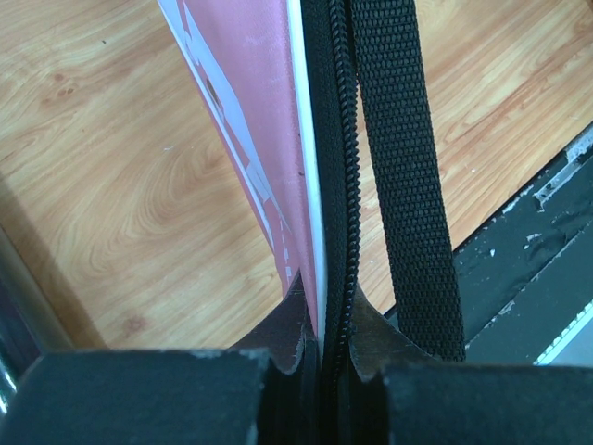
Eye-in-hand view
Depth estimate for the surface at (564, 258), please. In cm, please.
33 cm.
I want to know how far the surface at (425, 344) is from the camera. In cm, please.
11 cm.
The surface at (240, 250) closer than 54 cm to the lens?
Yes.
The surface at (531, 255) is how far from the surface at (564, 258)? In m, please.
0.03 m.
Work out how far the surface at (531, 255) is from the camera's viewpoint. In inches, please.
13 in.
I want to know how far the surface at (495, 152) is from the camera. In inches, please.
13 in.
